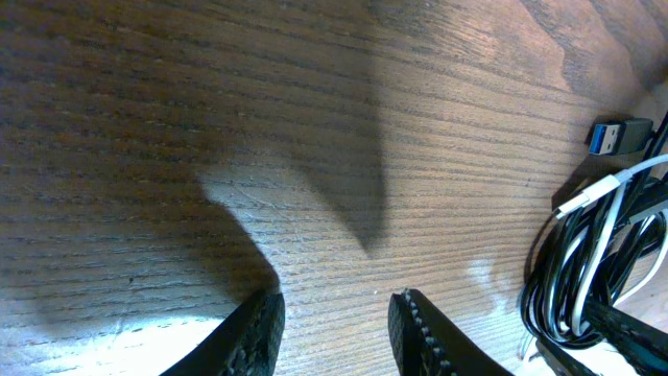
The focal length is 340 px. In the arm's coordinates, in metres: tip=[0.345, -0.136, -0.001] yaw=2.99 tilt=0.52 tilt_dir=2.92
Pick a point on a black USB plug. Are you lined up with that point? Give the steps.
Black USB plug: at (620, 137)
Where the gripper would land: (315, 284)
Gap right in the picture ≈ 0.140 m
Gap up in the picture ≈ 0.028 m
Picture right, in the arm's axes = (cos(yaw), sin(yaw)) = (cos(2.99), sin(2.99)) = (-0.989, 0.151)
Picture up, in the arm's axes = (-sin(yaw), cos(yaw)) = (-0.151, -0.989)
Move = gap right × picture right + gap up × picture up = 0.140 × (-0.989, 0.151) + 0.028 × (-0.151, -0.989) = (-0.143, -0.007) m
Target = tip + move = (0.345, -0.136) + (-0.143, -0.007) = (0.202, -0.143) m
Distance to move = √((-0.143)² + (-0.007)²) = 0.143 m
Lined up (within 0.02 m)? 0.143 ≥ 0.02, so no
